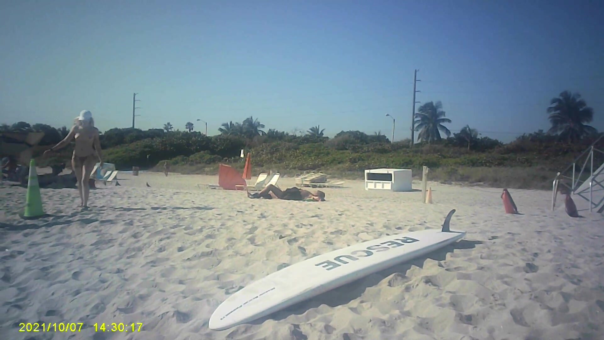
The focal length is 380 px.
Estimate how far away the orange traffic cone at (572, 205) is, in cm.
584.8
